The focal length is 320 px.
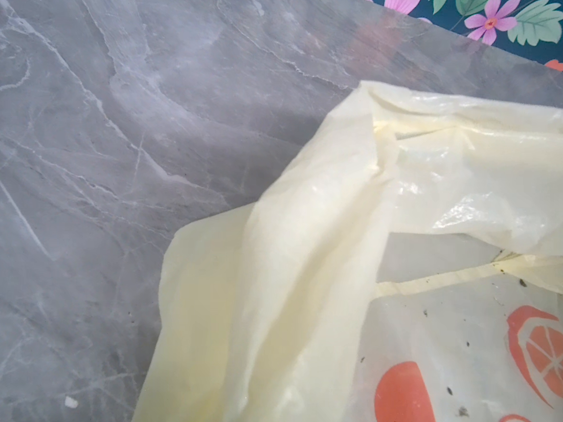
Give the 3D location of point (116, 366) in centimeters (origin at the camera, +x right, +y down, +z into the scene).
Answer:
(-8.0, 7.0, 14.4)

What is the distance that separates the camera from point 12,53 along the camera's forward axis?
8.18 inches

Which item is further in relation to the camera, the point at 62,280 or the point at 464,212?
the point at 464,212

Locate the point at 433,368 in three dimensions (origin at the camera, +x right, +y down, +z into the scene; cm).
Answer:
(9.2, 9.1, 19.8)

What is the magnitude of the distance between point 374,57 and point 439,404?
29.3 cm

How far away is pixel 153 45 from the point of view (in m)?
0.251

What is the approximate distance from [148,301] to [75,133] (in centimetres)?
11.2

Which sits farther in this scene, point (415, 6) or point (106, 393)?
point (415, 6)

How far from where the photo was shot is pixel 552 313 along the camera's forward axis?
24.6 centimetres

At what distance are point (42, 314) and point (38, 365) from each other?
22mm

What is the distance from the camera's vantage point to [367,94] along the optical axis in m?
0.149

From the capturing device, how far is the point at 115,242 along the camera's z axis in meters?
0.171

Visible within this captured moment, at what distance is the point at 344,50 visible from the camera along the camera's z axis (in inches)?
13.11

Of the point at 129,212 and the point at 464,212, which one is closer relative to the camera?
the point at 129,212

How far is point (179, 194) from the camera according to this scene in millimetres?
198

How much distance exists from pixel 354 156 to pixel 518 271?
216 millimetres

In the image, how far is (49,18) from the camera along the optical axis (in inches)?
9.12
